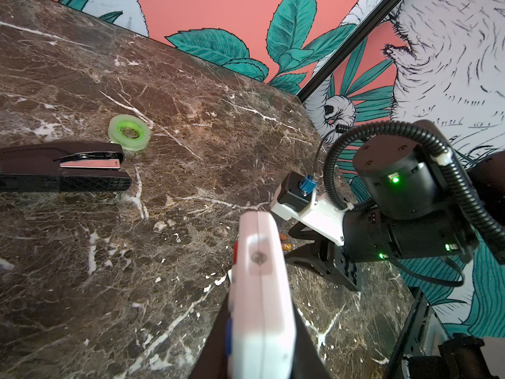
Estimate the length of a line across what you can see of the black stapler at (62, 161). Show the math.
Actual span ≈ 4.9 cm
Edge pixels: (62, 141), (63, 191)
Span in pixels = √((63 − 62)² + (191 − 141)²) = 50 px
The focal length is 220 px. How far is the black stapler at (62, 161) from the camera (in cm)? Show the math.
Depth = focal length × actual span ÷ span in pixels = 220 × 4.9 ÷ 50 = 21.6 cm
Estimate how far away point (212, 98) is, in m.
0.477
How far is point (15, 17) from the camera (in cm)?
28.9
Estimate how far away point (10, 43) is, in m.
0.269
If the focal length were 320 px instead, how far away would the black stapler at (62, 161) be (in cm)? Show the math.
Depth = focal length × actual span ÷ span in pixels = 320 × 4.9 ÷ 50 = 31.4 cm
